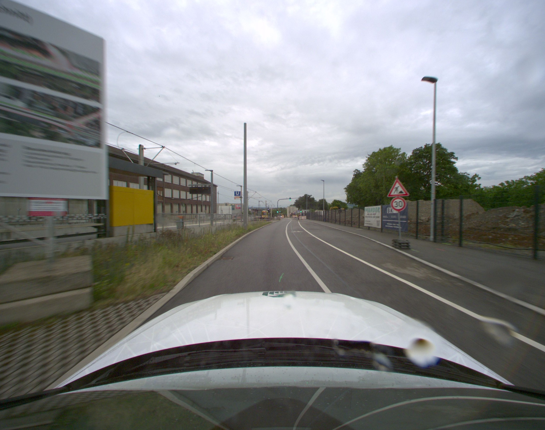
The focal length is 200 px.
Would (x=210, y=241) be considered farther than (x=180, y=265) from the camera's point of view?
Yes

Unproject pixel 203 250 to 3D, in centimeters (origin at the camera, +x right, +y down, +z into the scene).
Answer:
(-296, 147, 823)

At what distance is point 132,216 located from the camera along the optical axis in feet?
28.4

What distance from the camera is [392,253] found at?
7450 mm

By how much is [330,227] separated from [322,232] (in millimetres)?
6201

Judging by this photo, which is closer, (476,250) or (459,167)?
(476,250)

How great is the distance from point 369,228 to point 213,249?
566 inches

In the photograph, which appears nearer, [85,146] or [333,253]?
[85,146]

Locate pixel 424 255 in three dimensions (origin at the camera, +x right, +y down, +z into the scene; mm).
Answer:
(4796, 1345, 6608)

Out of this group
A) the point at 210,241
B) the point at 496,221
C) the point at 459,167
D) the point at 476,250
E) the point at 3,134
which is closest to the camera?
the point at 3,134

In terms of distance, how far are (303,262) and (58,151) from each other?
19.9ft

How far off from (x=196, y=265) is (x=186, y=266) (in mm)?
287

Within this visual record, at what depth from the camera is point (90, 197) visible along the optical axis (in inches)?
149

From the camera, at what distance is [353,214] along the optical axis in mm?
22302

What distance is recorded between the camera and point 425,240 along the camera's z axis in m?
10.4

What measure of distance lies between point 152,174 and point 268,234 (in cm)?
874

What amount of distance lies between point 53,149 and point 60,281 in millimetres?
2170

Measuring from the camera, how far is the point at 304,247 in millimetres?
9388

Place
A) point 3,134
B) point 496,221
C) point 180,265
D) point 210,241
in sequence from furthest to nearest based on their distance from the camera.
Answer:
point 496,221
point 210,241
point 180,265
point 3,134

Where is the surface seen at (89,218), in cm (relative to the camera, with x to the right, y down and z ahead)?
(-3566, 87, 3888)

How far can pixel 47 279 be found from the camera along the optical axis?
316cm

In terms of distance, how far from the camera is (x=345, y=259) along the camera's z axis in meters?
6.77

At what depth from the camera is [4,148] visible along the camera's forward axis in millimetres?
3127
